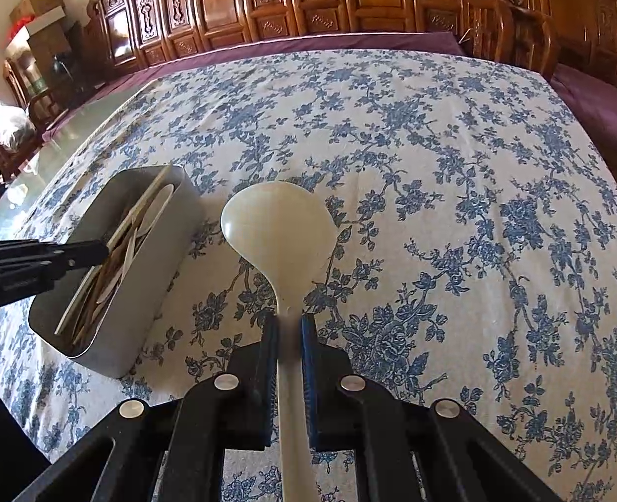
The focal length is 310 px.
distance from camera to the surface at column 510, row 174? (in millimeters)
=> ~275 mm
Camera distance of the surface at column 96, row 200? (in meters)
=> ~0.278 m
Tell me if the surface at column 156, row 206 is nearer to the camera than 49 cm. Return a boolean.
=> True
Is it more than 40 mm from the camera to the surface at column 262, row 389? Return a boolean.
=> True
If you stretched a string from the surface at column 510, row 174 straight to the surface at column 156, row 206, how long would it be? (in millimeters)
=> ~389 mm
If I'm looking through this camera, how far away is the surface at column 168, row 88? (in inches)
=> ~22.8 in
